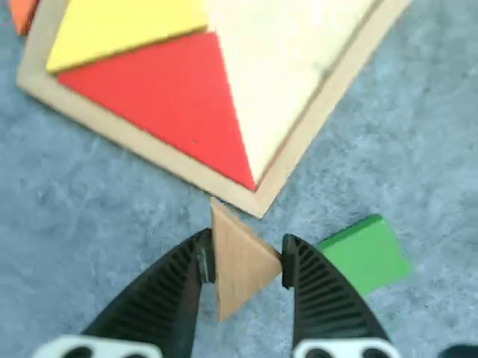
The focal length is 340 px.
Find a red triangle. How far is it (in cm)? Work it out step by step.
Position in the image: (168, 86)
Edge pixels: (154, 135), (212, 32)
Apparent size = √((212 − 154)² + (135 − 32)²) = 118 px
Real size ≈ 4.9 cm
Depth = focal length × real size ÷ apparent size = 340 × 4.9 ÷ 118 = 14.1 cm
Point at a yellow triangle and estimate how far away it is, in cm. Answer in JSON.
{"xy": [97, 30], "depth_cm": 13.2}
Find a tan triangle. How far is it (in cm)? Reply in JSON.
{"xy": [248, 262], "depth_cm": 11.9}
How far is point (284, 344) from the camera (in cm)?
19.5
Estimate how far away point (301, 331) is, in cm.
8.2
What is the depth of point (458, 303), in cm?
18.8
